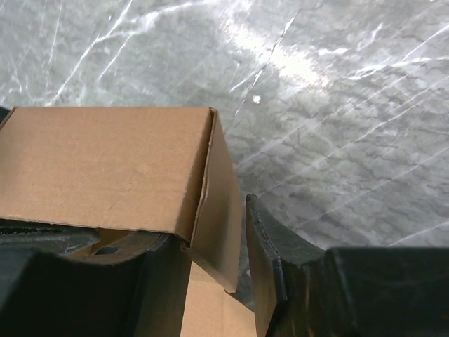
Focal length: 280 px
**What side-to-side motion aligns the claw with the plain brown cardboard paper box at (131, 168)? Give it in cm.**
left 3.5

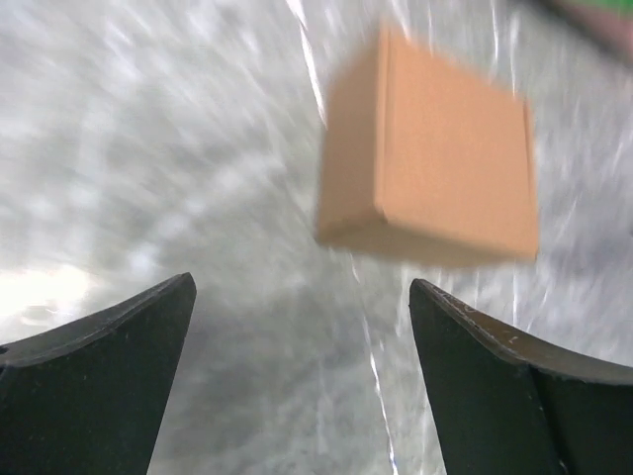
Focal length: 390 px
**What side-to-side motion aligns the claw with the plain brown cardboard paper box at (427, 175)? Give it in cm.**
right 5.9

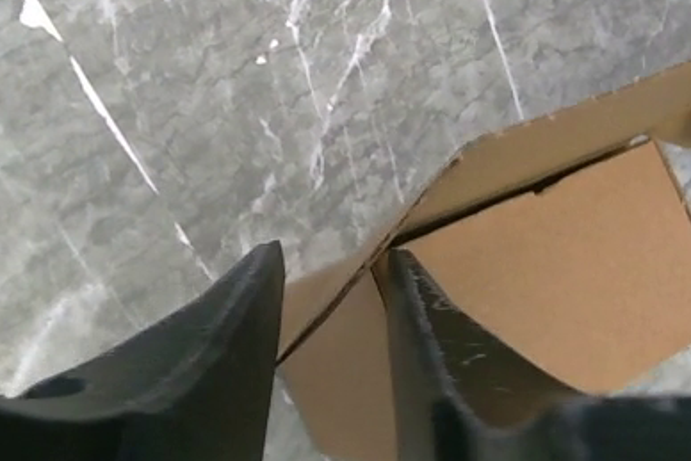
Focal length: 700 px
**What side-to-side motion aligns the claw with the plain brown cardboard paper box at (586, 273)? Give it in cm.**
right 6.8

